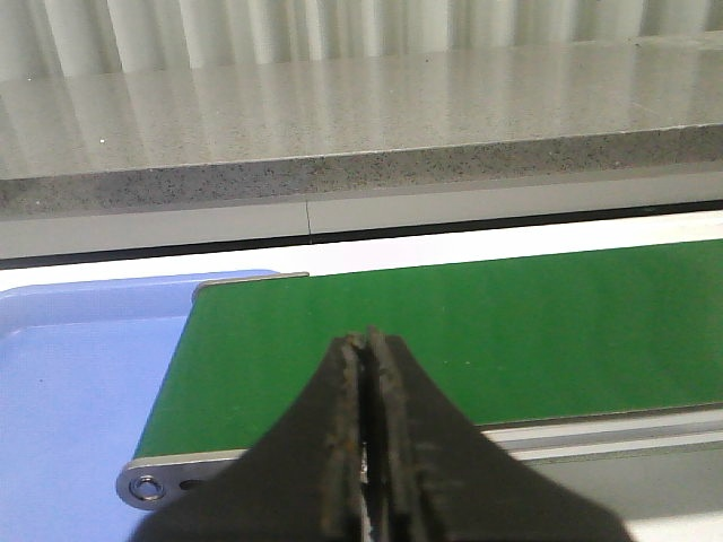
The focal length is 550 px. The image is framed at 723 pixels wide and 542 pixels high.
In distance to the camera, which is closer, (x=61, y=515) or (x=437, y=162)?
(x=61, y=515)

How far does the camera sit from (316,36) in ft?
3.460

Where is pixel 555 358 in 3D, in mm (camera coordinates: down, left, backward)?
(58, -99, -287)

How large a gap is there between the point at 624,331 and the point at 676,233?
0.922 feet

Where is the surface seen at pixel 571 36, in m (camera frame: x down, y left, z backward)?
(-0.417, -0.416, -1.113)

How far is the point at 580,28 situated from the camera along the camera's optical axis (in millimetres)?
1108

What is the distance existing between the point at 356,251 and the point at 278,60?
63.7 cm

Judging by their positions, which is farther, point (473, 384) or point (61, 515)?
point (61, 515)

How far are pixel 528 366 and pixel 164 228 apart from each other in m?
0.412

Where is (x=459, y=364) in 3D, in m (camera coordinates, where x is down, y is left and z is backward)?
(0.061, -0.050, -0.288)

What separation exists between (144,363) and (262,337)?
139 mm

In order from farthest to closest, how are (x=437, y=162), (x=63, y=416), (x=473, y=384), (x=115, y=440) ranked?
(x=437, y=162)
(x=63, y=416)
(x=115, y=440)
(x=473, y=384)

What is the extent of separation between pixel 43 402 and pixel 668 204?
1.970 ft

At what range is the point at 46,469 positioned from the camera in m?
0.328

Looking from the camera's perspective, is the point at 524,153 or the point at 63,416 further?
the point at 524,153

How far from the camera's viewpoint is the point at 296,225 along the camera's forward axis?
0.577 m

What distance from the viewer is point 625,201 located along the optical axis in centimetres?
58.7

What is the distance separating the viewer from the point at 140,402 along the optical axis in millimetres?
372

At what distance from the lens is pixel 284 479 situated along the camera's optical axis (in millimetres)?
62

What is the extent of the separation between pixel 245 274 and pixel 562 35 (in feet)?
3.048

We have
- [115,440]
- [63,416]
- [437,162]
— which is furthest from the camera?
[437,162]

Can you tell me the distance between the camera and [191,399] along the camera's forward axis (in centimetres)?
28.1

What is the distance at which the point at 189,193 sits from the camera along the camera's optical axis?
545 mm
